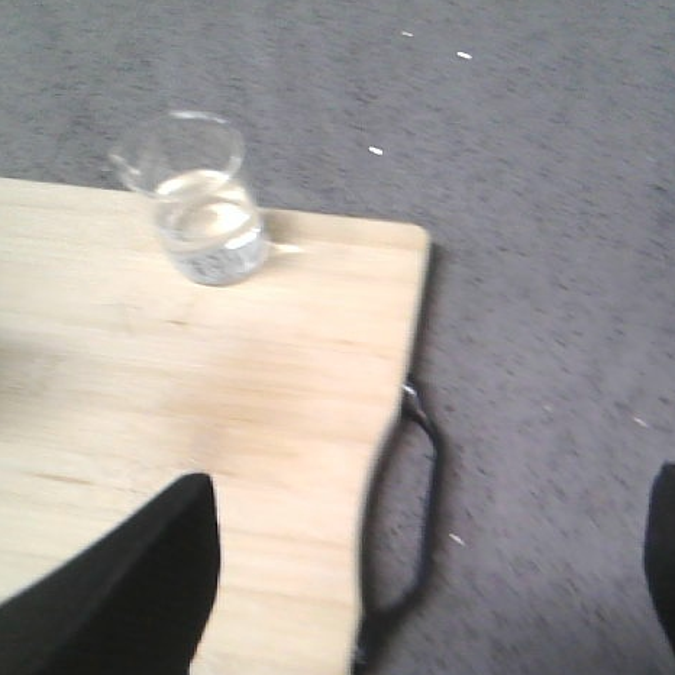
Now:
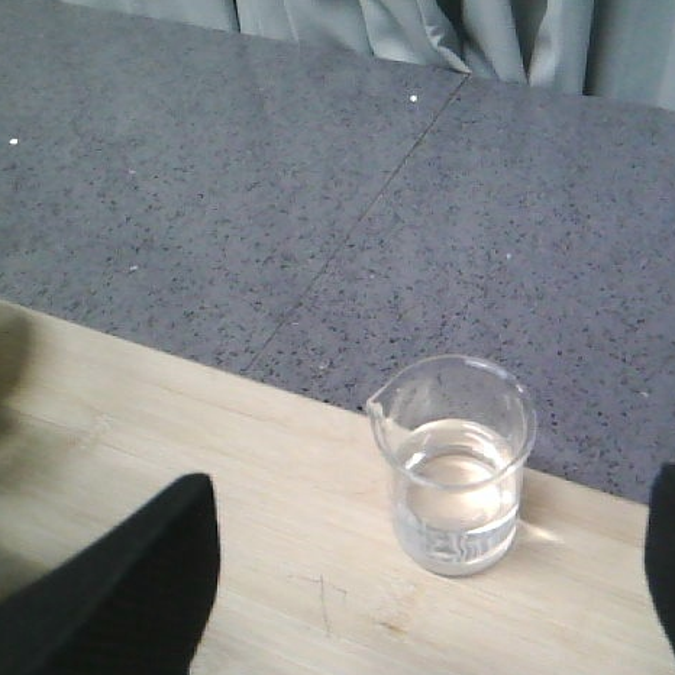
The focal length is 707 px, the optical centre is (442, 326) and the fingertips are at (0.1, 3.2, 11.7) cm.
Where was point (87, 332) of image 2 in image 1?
out of view
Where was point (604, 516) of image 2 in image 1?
[335, 230]
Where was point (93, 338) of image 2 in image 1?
out of view
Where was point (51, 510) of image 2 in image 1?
out of view
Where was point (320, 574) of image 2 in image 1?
[119, 300]
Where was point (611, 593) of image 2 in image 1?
[339, 274]
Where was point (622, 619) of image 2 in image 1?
[345, 288]
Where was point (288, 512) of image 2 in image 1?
[87, 266]
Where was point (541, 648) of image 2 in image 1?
[288, 314]
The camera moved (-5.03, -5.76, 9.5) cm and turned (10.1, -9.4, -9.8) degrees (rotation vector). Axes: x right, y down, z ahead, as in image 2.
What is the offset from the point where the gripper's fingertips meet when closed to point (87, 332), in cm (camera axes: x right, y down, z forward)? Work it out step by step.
Same point in image 1: out of view, so can't triangulate
Estimated depth ≈ 32.3 cm
Right of the camera ≈ -16.0 cm
Down from the camera ≈ 0.3 cm
From the fingertips = (right, down, depth) − fingertips = (-16.0, 0.3, 32.3) − (0.1, 3.2, 11.7) = (-16.1, -2.9, 20.6) cm
If I closed now, would that point be between the fingertips? no
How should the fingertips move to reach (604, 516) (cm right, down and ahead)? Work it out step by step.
Same point in image 1: (335, 230)
Lens distortion: small
With the camera's turn undone = (335, 230) rotated by (-10.1, 9.4, 9.8) degrees = (459, 349)
Shift in y = 349 − 516 = -167 px
Pixels from centre = 349 − 326 = 23 px
Depth = (focal length × move down − pixels from centre × move ahead) / shift = (707 × (-5.76) − 23 × 9.5) / (-167) = (-4072.32 − 218.5) / (-167) = -4290.82 / (-167) = 25.7 cm
Right of the camera = (x − centre x) × depth / focal length = (604 − 442) × 25.7 / 707 = 5.9 cm
Down from the camera = (y − centre y) × depth / focal length = (516 − 326) × 25.7 / 707 = 6.9 cm
From the fingertips = (right, down, depth) − fingertips = (5.9, 6.9, 25.7) − (0.1, 3.2, 11.7) = (5.8, 3.7, 14.0) cm
If I closed now, would that point be between the fingertips? no
